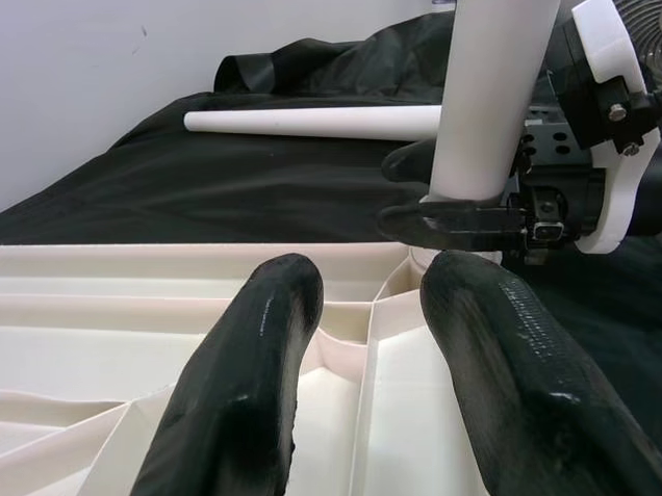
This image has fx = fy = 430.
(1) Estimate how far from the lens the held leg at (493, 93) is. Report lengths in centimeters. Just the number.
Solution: 19.4
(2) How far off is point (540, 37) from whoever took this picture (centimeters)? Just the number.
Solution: 17.5
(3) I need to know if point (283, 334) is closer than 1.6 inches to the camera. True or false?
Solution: false
